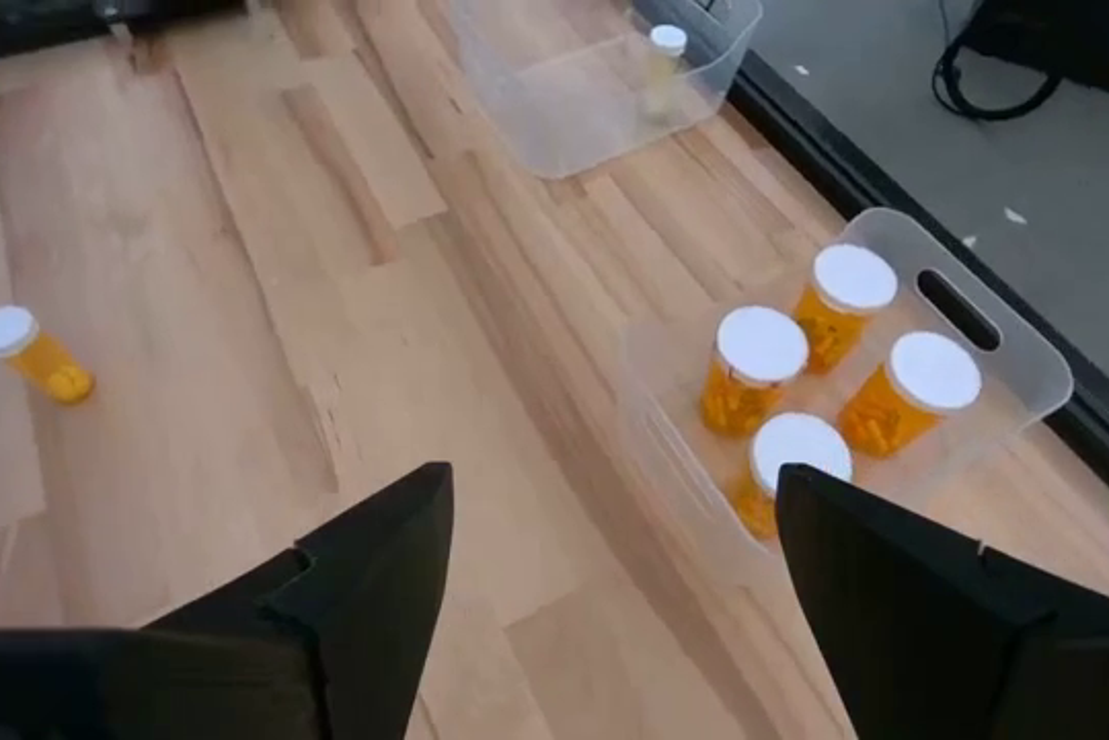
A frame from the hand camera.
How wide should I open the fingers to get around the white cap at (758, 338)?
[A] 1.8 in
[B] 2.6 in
A
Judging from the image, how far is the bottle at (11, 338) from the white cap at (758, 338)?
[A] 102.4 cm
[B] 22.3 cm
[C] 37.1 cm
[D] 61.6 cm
C
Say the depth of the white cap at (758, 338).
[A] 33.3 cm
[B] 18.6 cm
A
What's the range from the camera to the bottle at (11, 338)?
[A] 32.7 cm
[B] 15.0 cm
A
